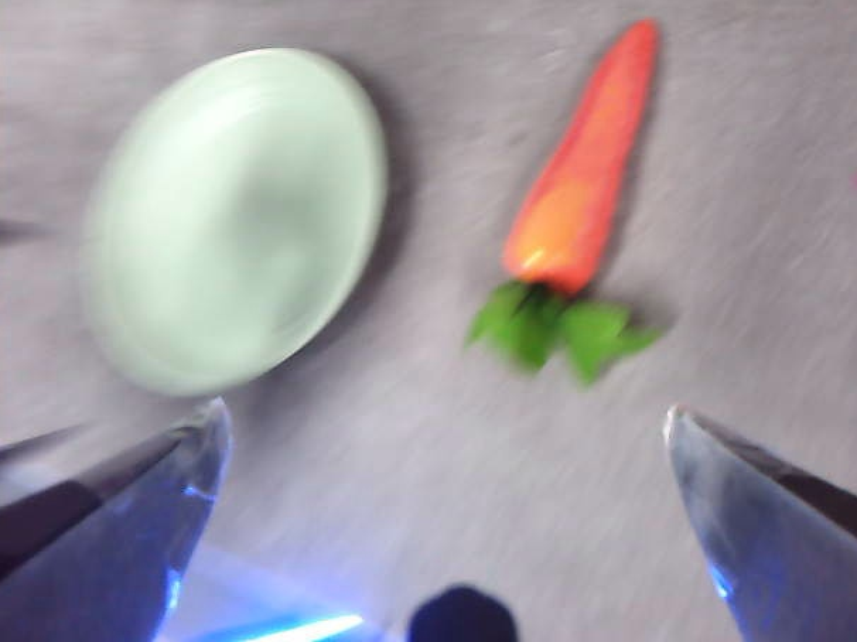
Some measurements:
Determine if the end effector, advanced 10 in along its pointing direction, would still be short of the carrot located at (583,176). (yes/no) No
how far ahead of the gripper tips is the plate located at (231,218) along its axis 27.0 cm
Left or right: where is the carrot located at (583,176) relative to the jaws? Right
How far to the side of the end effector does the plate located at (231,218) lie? Left by 13.6 cm
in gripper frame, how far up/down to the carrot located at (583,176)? Up by 2.0 cm
